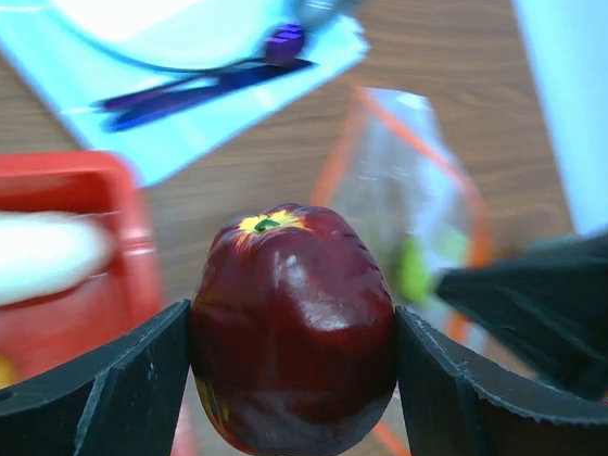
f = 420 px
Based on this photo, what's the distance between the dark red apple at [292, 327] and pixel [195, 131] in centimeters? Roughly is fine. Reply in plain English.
The straight-line distance between the dark red apple at [292, 327] and pixel [195, 131] is 29 cm.

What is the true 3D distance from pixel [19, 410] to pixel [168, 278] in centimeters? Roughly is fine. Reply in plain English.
Pixel [19, 410] and pixel [168, 278] are 28 cm apart.

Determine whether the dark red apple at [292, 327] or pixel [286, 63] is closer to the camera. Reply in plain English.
In this photo, of the dark red apple at [292, 327] and pixel [286, 63], the one closer to the camera is the dark red apple at [292, 327].

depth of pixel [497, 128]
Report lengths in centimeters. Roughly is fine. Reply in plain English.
The distance between the lens and pixel [497, 128] is 57 cm.

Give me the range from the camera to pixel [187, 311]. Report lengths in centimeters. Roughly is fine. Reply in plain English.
The camera depth at pixel [187, 311] is 14 cm.

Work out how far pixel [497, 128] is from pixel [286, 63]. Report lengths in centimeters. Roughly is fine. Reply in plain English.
The 3D distance between pixel [497, 128] and pixel [286, 63] comes to 32 cm.

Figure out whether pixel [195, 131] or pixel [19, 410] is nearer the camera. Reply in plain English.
From the camera's viewpoint, the closer of pixel [19, 410] and pixel [195, 131] is pixel [19, 410].

